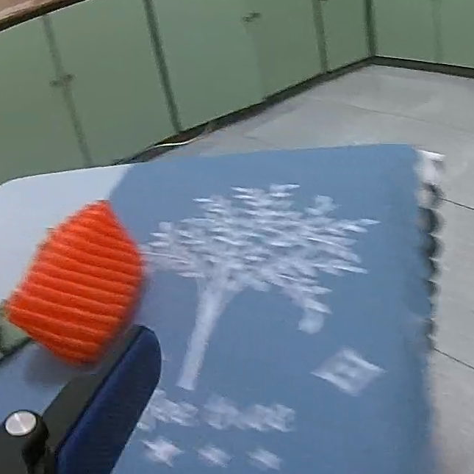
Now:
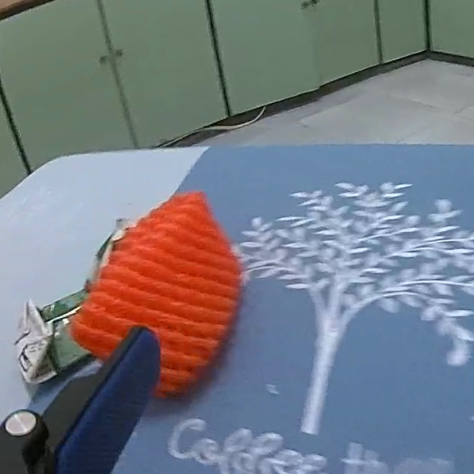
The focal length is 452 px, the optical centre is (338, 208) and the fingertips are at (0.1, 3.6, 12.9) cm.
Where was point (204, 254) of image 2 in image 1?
[108, 250]
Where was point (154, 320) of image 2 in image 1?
[68, 301]
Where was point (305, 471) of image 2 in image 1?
[180, 418]
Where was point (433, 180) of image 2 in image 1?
[319, 179]
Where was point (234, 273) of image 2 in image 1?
[134, 265]
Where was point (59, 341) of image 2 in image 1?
[3, 329]
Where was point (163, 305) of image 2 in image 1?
[75, 290]
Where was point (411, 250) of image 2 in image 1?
[288, 240]
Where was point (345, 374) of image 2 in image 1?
[219, 342]
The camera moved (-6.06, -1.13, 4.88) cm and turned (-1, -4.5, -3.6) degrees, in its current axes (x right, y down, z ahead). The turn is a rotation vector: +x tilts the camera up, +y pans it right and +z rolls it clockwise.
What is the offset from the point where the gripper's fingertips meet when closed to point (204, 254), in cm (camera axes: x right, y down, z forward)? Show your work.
In image 1: (108, 250)
Lens distortion: too large to triangulate
Depth ≈ 23.9 cm
Right of the camera ≈ -7.4 cm
Down from the camera ≈ 2.5 cm
From the fingertips = (right, down, depth) - fingertips = (-7.4, 2.5, 23.9) - (0.1, 3.6, 12.9) = (-7.5, -1.1, 11.0) cm
Between the fingers? no
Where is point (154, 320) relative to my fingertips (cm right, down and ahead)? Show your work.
In image 1: (68, 301)
Lens distortion: too large to triangulate
Depth ≈ 20.0 cm
Right of the camera ≈ -8.9 cm
Down from the camera ≈ 5.4 cm
From the fingertips = (right, down, depth) - fingertips = (-8.9, 5.4, 20.0) - (0.1, 3.6, 12.9) = (-9.0, 1.8, 7.1) cm
Between the fingers? no
